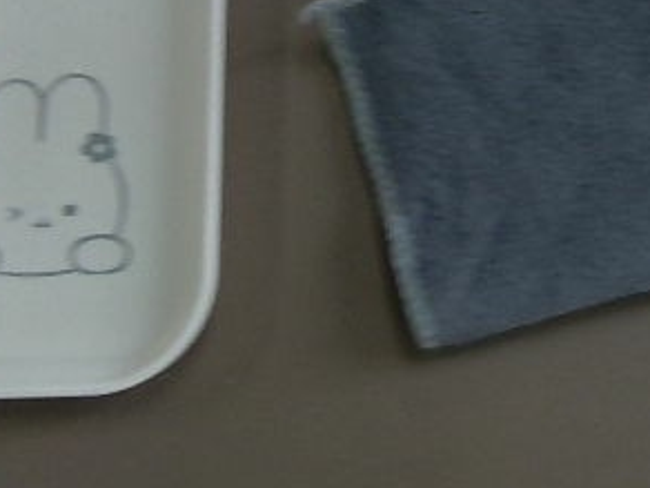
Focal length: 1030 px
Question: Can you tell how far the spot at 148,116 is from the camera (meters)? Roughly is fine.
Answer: 0.32

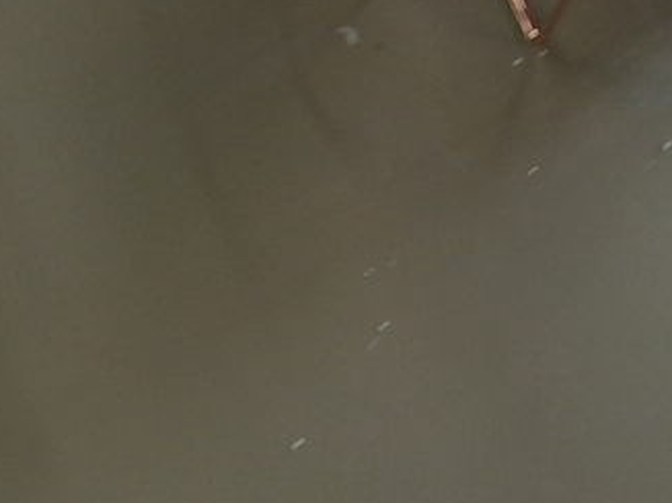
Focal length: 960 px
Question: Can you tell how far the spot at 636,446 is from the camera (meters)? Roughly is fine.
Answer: 0.30

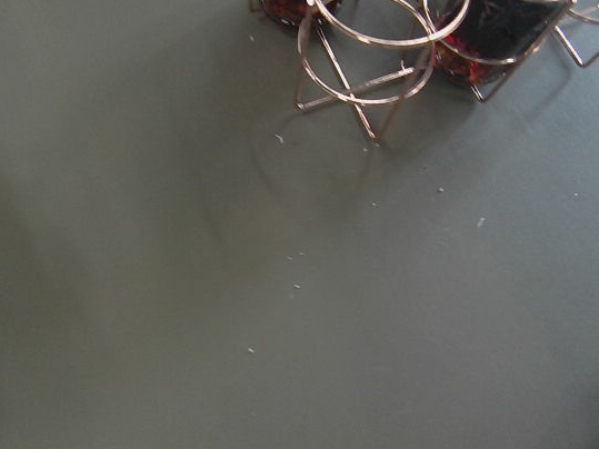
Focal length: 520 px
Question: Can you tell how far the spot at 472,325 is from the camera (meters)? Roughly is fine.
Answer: 0.34

